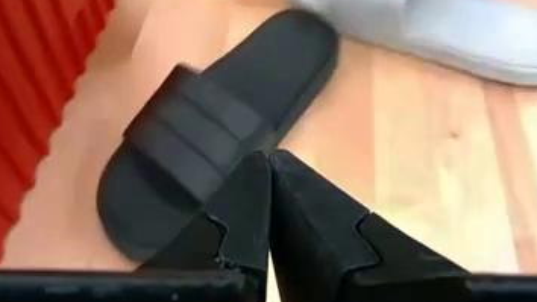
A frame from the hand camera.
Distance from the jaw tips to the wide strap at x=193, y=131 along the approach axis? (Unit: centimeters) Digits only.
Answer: 23.2
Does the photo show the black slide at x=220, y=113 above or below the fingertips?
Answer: above
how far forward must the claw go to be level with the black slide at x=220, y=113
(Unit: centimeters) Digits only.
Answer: 23.9
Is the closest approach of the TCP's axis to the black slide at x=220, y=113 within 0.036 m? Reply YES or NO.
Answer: NO
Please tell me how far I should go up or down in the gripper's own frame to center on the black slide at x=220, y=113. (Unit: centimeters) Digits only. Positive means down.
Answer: 8.3
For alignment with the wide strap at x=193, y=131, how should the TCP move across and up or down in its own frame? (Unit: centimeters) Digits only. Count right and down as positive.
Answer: (-2.3, 9.4)
